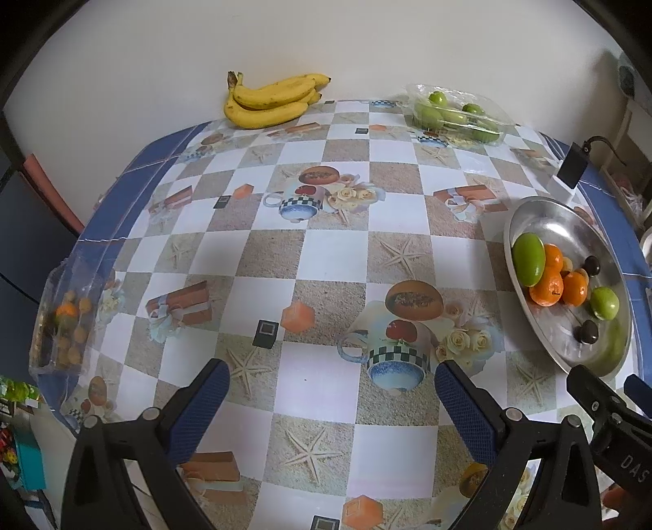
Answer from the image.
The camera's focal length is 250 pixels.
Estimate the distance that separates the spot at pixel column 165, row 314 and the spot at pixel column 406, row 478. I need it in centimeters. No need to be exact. 28 cm.
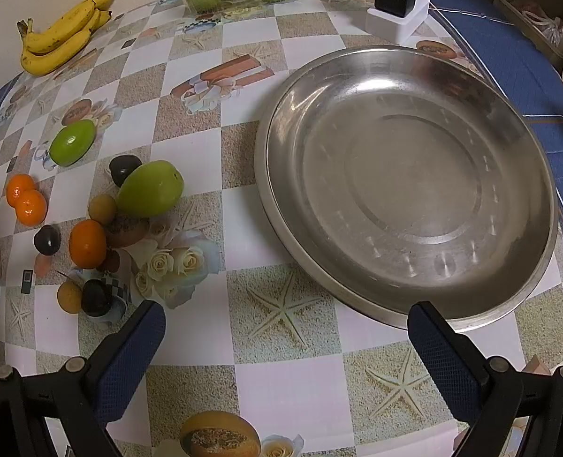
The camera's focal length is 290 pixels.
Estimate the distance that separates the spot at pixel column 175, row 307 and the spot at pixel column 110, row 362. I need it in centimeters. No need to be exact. 11 cm.
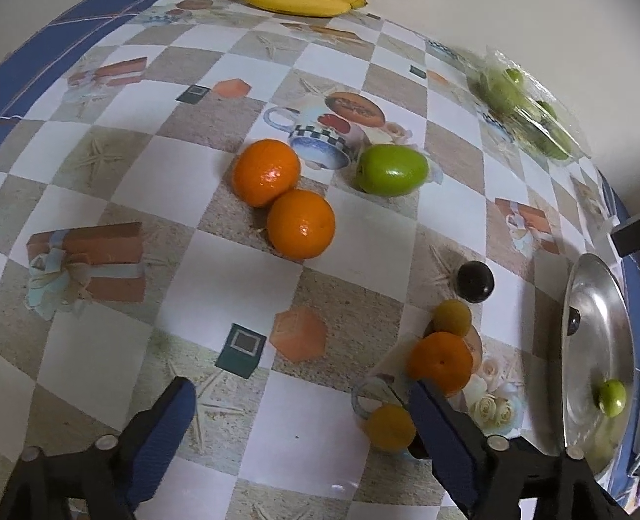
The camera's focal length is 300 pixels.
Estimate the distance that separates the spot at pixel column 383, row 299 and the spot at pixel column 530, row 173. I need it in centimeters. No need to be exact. 26 cm.
